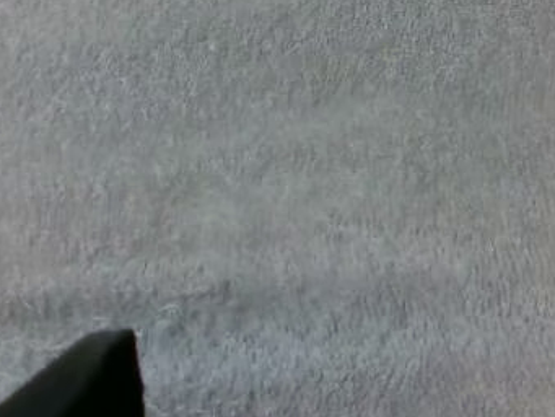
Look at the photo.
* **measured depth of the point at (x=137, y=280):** 284 mm.
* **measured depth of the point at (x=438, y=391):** 253 mm.
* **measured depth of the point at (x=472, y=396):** 251 mm.
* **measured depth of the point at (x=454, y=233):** 276 mm.
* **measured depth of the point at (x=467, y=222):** 277 mm.
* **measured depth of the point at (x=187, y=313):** 276 mm.
